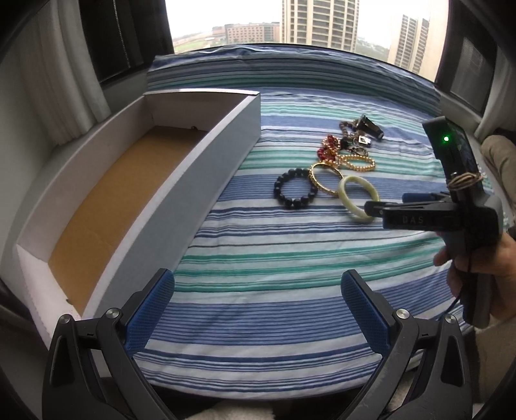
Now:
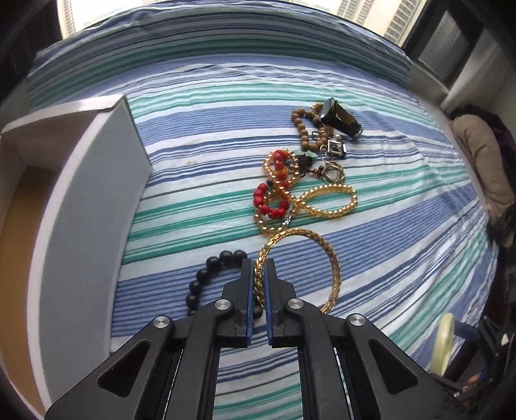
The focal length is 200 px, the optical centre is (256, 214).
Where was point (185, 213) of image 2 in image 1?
[278, 154]
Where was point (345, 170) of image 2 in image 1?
[369, 152]
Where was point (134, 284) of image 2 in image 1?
[244, 177]
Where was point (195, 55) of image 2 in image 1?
[280, 86]
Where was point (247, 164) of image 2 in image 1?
[313, 141]
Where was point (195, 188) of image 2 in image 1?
[284, 146]
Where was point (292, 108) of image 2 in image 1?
[340, 121]
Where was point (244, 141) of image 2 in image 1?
[312, 132]
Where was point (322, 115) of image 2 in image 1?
[357, 124]
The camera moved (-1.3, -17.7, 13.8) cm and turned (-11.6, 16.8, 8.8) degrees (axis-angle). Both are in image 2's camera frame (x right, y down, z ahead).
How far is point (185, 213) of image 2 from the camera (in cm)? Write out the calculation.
Match in image 1: (278, 154)
Lens distortion: small
Corrected for the turn = (278, 154) rotated by (11.6, -16.8, -8.8) degrees = (204, 106)
Disparity in y = 106 - 213 = -107 px
Pixels from centre = 106 - 214 = -108 px
Depth = (focal length * move down - pixels from centre * move ahead) / disparity = (200 * (-17.7) - (-108) * 13.8) / (-107) = (-3540 - (-1490.4)) / (-107) = -2049.6 / (-107) = 19.2 cm
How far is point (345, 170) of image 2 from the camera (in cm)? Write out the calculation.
Match in image 1: (369, 152)
Lens distortion: too large to triangulate
Estimated depth ~ 24.0 cm
